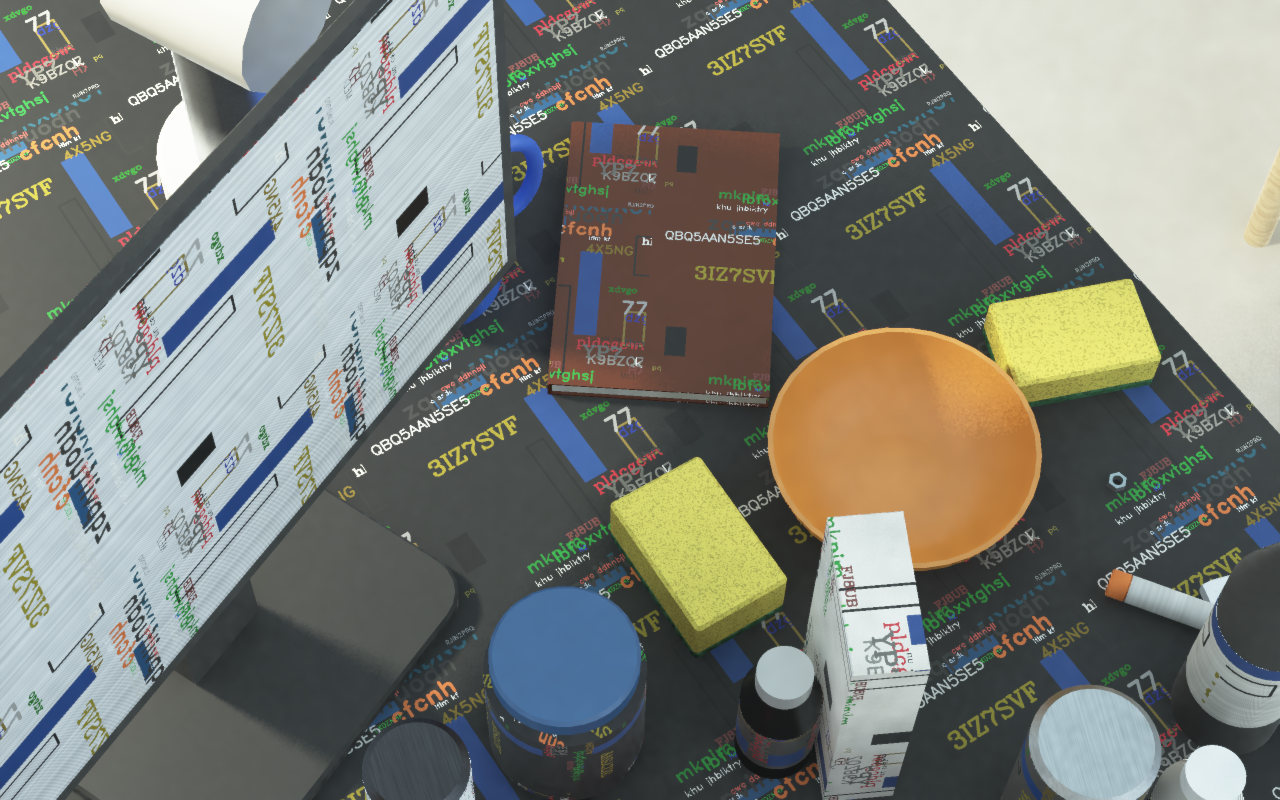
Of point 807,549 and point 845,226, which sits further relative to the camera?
point 845,226

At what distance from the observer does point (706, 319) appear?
145.6 centimetres

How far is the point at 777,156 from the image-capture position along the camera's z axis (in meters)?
1.516

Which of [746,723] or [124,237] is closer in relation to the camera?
[746,723]

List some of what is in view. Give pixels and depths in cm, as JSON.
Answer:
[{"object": "jar", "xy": [565, 693], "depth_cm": 123.5}, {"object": "bottle", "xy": [778, 713], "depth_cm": 126.0}]

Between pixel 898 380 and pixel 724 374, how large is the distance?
0.336 feet

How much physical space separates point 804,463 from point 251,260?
419 millimetres

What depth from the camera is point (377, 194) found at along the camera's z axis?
118.5cm

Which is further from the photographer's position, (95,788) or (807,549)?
(807,549)

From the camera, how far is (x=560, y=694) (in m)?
1.235

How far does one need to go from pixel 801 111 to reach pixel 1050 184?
16.4 centimetres

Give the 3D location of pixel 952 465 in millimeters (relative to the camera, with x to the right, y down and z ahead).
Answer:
(182, 38, 1418)

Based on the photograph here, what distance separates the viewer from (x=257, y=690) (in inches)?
52.57

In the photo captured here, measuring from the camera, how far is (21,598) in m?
1.077

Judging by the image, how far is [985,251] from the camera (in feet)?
4.914

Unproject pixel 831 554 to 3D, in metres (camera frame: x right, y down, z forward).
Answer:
(0.095, 0.077, 1.207)

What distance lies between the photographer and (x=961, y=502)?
1.406 m

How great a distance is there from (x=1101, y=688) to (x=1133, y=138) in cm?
151.2
